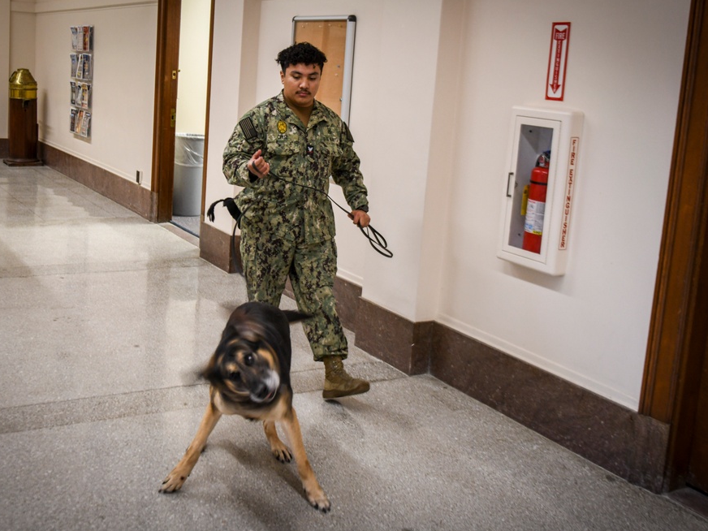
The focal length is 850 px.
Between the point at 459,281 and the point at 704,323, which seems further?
the point at 459,281

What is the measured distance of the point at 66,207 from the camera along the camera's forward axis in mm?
9056

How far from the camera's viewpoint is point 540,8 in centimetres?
396

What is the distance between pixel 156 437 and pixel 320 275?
106cm

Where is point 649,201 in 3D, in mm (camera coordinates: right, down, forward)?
(1208, -261, 3453)

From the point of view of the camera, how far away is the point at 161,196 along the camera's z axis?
338 inches

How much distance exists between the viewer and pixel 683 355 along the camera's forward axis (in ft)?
11.0

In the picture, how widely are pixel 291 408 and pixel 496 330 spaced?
1567mm

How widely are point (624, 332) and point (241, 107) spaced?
3852 mm

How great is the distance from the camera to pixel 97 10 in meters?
10.3

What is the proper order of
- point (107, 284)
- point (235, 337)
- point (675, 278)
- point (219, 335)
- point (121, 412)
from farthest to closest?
1. point (107, 284)
2. point (219, 335)
3. point (121, 412)
4. point (675, 278)
5. point (235, 337)

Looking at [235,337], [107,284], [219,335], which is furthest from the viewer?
[107,284]

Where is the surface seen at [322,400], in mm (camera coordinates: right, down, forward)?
(-157, 682, 4279)

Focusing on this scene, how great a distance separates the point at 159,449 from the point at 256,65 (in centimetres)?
376

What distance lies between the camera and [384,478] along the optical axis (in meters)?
3.48

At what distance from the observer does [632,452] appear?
11.6 ft

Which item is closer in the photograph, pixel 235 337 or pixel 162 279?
pixel 235 337

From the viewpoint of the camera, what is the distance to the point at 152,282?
6319 mm

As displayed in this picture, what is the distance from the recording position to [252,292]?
4067mm

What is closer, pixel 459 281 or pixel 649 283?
pixel 649 283

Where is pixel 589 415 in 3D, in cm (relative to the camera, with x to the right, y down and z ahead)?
(104, 66, 373)

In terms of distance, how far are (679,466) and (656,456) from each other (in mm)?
134

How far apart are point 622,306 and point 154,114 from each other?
6028 millimetres
